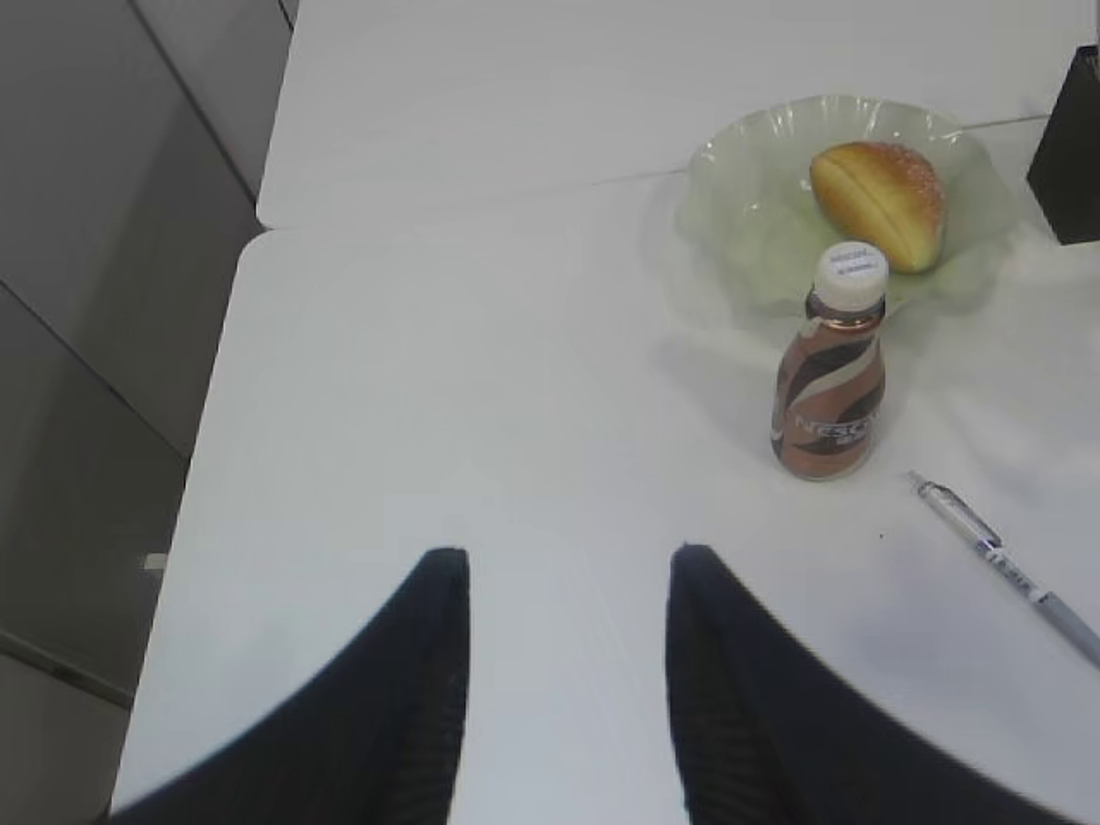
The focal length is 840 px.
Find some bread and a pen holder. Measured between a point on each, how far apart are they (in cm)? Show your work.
Bread: pixel (877, 189), depth ≈ 56.8 cm
Pen holder: pixel (1063, 176), depth ≈ 57.5 cm
Gap in the image plane ≈ 12.8 cm
Depth gap = 57.5 - 56.8 = 0.7 cm
Total distance = √(gap in the image plane² + depth gap²) = √(12.8² + 0.7²) = 12.8 cm
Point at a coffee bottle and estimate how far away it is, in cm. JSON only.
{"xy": [831, 385], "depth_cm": 43.8}
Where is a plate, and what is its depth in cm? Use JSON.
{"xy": [750, 210], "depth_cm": 63.6}
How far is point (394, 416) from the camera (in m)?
0.589
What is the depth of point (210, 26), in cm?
122.0
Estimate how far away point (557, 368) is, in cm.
59.1
